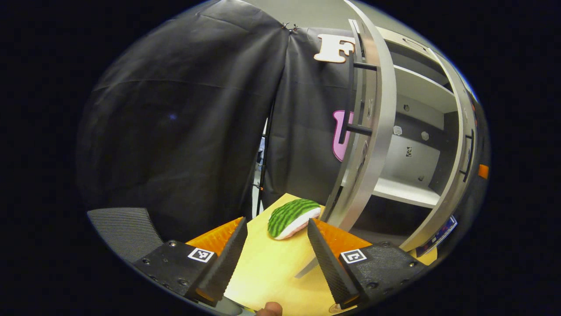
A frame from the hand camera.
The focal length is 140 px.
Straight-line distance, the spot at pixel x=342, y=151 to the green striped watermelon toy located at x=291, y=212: 15.1 inches.
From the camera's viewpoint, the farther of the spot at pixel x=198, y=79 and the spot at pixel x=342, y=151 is the spot at pixel x=342, y=151.
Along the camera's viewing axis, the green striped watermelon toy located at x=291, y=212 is 17.5 inches out.
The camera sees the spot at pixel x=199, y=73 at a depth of 12.8 inches.
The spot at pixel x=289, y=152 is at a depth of 28.3 inches.
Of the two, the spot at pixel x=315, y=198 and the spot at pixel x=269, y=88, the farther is the spot at pixel x=315, y=198.
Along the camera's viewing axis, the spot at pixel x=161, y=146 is 12.7 inches out.
